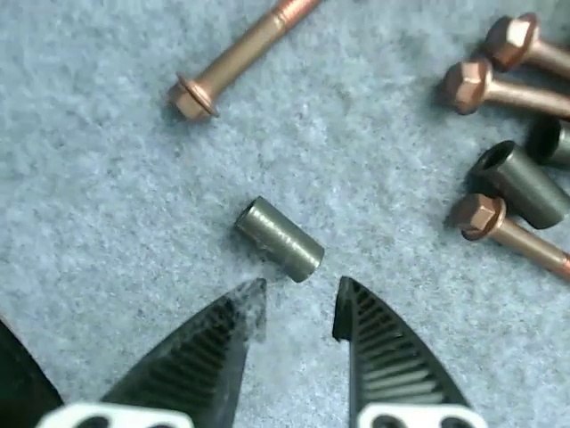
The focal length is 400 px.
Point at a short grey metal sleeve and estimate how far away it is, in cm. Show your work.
Location: (279, 239)
Edge pixels: (246, 208), (315, 270)
Size in the image = sqrt((315 - 246)**2 + (270 - 208)**2) = 93 px
Physical size ~ 3.5 cm
Depth = focal length * physical size / size in the image = 400 * 3.5 / 93 = 15.1 cm
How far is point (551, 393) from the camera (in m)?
0.189
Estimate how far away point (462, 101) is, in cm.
14.1
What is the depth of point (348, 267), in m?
0.169
